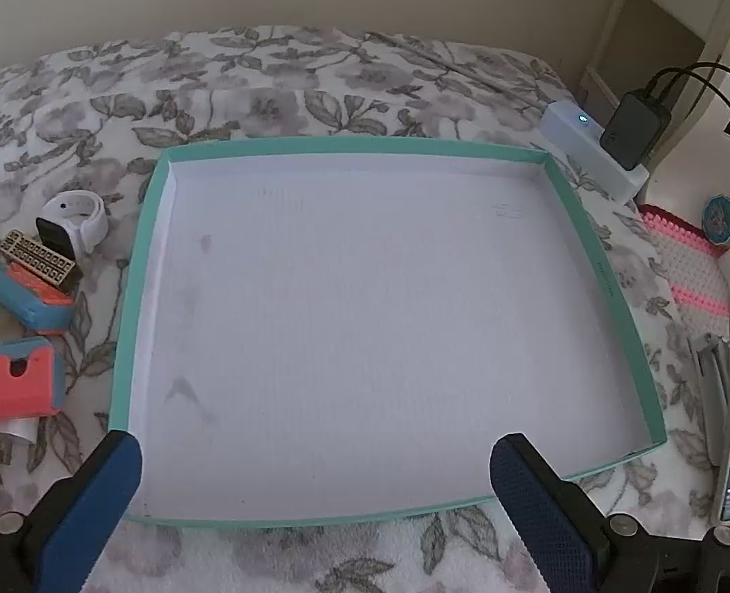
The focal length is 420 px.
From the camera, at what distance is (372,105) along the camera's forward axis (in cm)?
33.4

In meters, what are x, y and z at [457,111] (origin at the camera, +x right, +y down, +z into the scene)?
(0.089, -0.171, 0.360)

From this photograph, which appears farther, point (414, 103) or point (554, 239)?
point (414, 103)

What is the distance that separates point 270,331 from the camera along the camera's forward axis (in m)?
0.22

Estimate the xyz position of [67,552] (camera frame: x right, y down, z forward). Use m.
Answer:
(-0.055, 0.049, 0.054)

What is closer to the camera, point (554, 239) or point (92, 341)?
point (92, 341)

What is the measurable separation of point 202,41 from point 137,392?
414mm

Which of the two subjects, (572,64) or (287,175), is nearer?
(287,175)

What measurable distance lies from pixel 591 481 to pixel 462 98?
0.34 metres

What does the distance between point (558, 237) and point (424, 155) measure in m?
0.12

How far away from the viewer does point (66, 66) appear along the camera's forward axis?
37.2cm

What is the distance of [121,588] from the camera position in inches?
5.57

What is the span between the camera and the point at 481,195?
0.985 feet

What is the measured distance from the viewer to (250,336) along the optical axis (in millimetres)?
220

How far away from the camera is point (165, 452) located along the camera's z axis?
0.596ft

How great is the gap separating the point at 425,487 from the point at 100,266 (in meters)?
0.24

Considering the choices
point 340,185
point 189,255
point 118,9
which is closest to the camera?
point 189,255

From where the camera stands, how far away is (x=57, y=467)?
0.546 feet

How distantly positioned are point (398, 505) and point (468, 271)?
0.481 feet

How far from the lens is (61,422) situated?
0.18 metres

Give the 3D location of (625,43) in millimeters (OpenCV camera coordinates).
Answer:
(384, -357, 436)

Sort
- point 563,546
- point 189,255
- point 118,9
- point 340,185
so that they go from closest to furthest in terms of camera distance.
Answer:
point 563,546 → point 189,255 → point 340,185 → point 118,9

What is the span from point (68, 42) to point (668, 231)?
2.570 feet
